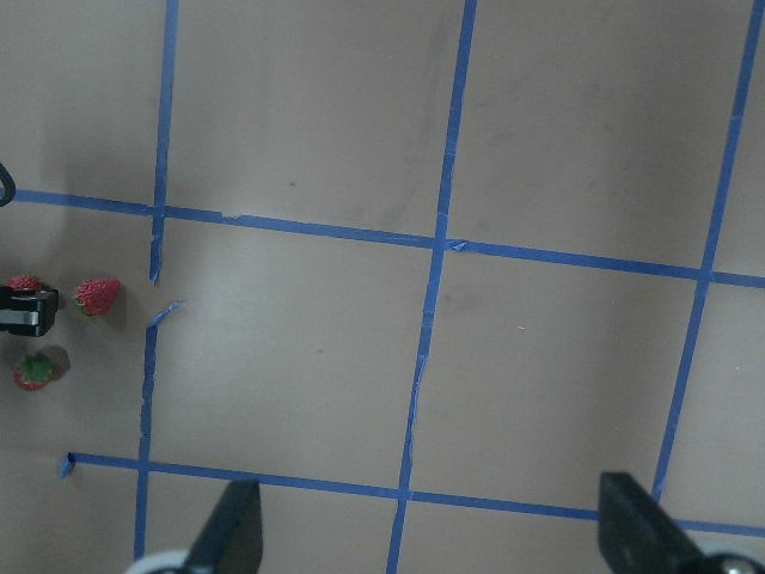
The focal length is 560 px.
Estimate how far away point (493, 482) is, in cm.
52.0
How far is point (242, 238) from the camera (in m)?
0.482
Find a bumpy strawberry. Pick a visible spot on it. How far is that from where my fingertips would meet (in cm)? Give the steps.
Where the fingertips would meet: pixel (426, 488), depth ≈ 16.0 cm
Bumpy strawberry: pixel (97, 293), depth ≈ 46.6 cm
Forward = object depth - fingertip depth = 46.6 - 16.0 = 30.6 cm
Right of the fingertips ≈ -25.3 cm
Down from the fingertips ≈ -5.4 cm
Straight-line distance = sqrt(forward^2 + right^2 + down^2) = sqrt(30.6^2 + (-25.3)^2 + (-5.4)^2) = 40.1 cm
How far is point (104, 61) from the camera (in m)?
0.459
